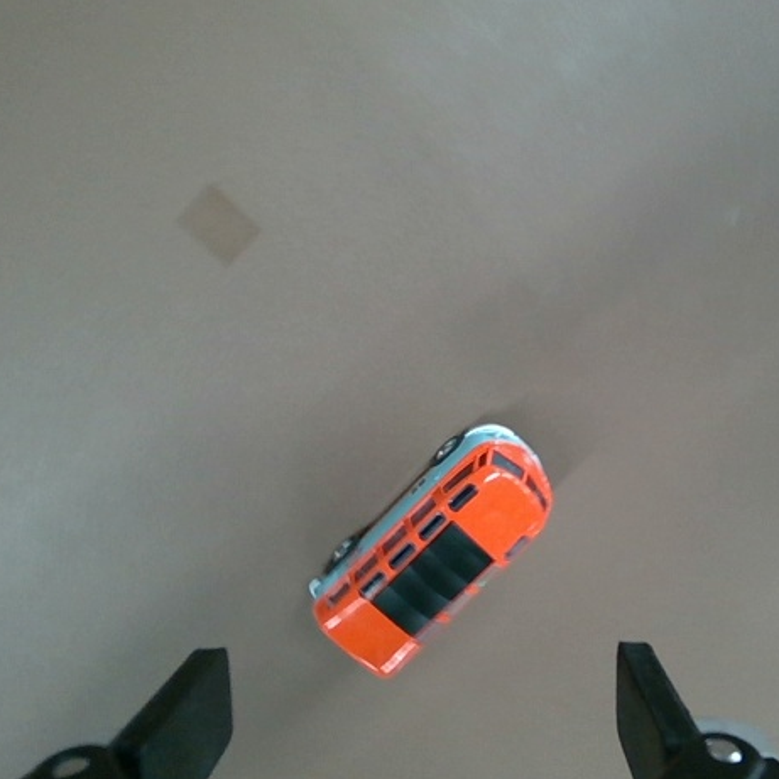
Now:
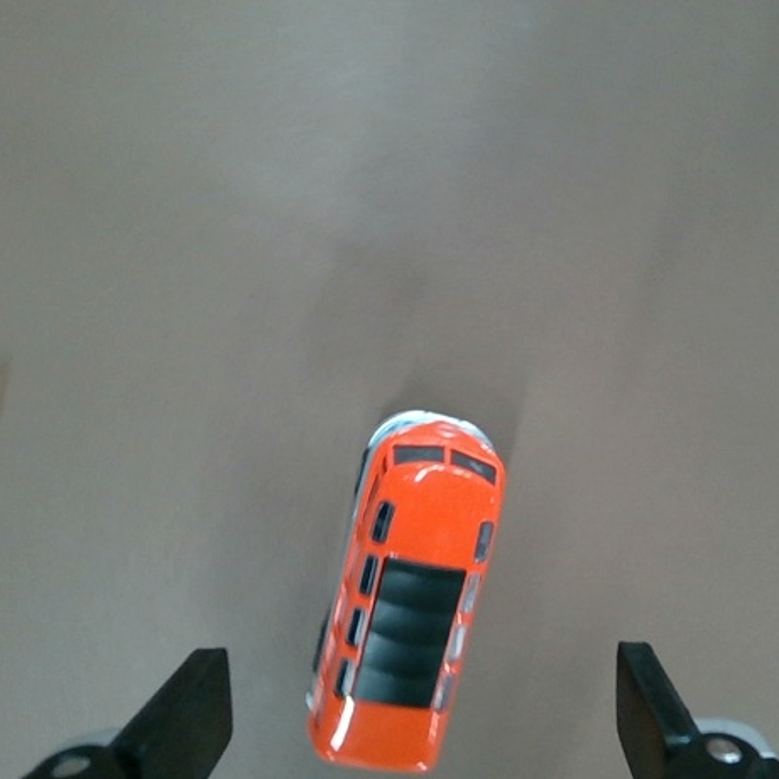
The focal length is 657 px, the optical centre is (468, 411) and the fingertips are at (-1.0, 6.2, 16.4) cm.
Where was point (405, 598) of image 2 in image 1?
[445, 555]
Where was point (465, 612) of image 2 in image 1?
[477, 586]
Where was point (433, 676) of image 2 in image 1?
[428, 617]
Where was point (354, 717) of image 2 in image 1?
[354, 613]
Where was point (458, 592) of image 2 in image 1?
[481, 570]
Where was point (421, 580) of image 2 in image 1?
[464, 550]
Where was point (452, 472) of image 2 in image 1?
[522, 489]
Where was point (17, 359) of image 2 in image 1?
[267, 230]
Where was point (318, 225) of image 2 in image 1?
[515, 263]
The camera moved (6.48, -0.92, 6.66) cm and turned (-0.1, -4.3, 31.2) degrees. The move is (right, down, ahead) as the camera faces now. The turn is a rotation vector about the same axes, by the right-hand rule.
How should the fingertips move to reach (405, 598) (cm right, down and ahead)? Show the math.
Match in image 1: (445, 555)
Lens distortion: small
Without the rotation = (445, 555) rotated by (0.1, 4.3, -31.2) degrees = (570, 532)
Disparity in x = 570 - 405 = 165 px
Pixels from centre = 570 - 468 = 102 px
Depth = (focal length × move right - pixels from centre × move ahead) / disparity = (657 × 6.48 - 102 × 6.66) / 165 = (4257.36 - 679.32) / 165 = 3578.04 / 165 = 21.7 cm
Right of the camera = (x - centre x) × depth / focal length = (405 - 468) × 21.7 / 657 = -2.1 cm
Down from the camera = (y - centre y) × depth / focal length = (598 - 411) × 21.7 / 657 = 6.2 cm
From the fingertips = (right, down, depth) - fingertips = (-2.1, 6.2, 21.7) - (-1.0, 6.2, 16.4) = (-1.1, 0.0, 5.3) cm
Between the fingers? no
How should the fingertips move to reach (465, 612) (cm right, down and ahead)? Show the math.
Match in image 1: (477, 586)
Lens distortion: small
Without the rotation = (477, 586) rotated by (0.1, 4.3, -31.2) degrees = (614, 543)
Disparity in x = 614 - 465 = 149 px
Pixels from centre = 614 - 468 = 146 px
Depth = (focal length × move right - pixels from centre × move ahead) / disparity = (657 × 6.48 - 146 × 6.66) / 149 = (4257.36 - 972.36) / 149 = 3285 / 149 = 22.0 cm
Right of the camera = (x - centre x) × depth / focal length = (465 - 468) × 22.0 / 657 = -0.1 cm
Down from the camera = (y - centre y) × depth / focal length = (612 - 411) × 22.0 / 657 = 6.7 cm
From the fingertips = (right, down, depth) - fingertips = (-0.1, 6.7, 22.0) - (-1.0, 6.2, 16.4) = (0.9, 0.5, 5.6) cm
Between the fingers? no
